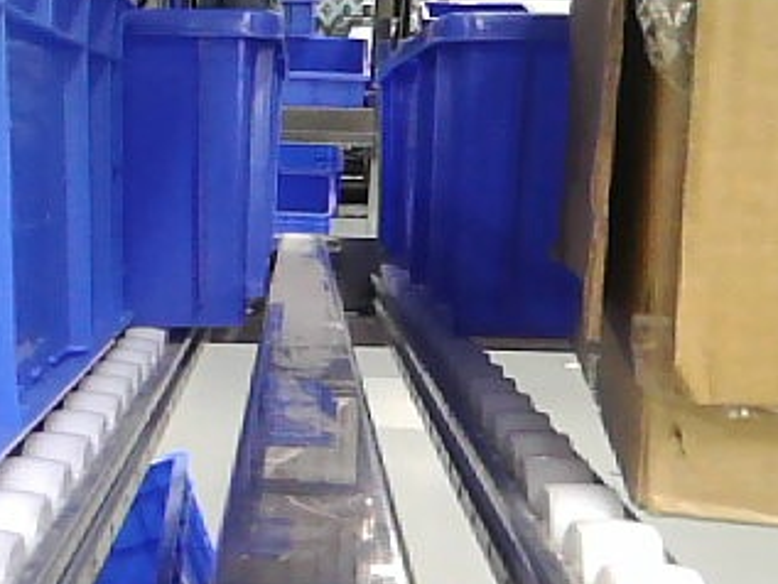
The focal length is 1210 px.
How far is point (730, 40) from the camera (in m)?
0.316
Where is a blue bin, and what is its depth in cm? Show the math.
Position in the image: (202, 69)
Edges: (195, 326), (203, 12)
Size in the image = sqrt((203 - 195)**2 + (326 - 12)**2) = 314 px
Actual size ~ 16.7 cm
Distance from the camera = focal length * actual size / size in the image = 1210 * 16.7 / 314 = 64.4 cm
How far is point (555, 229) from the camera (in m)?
0.643
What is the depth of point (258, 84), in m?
0.679
